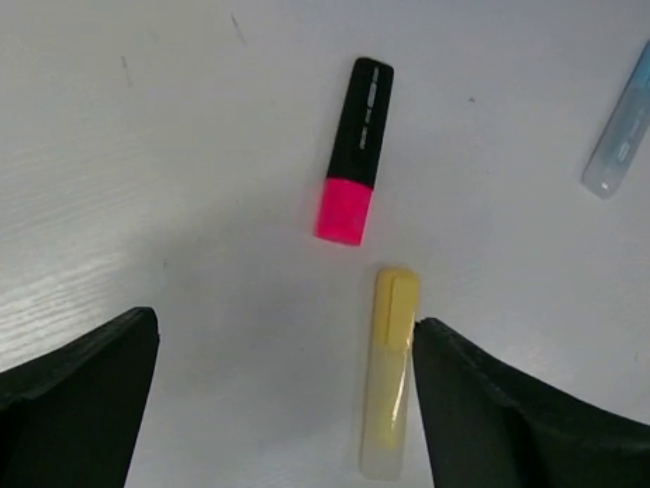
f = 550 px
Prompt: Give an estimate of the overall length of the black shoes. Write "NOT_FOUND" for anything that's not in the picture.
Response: NOT_FOUND

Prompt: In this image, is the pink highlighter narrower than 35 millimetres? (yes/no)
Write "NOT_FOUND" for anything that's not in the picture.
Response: yes

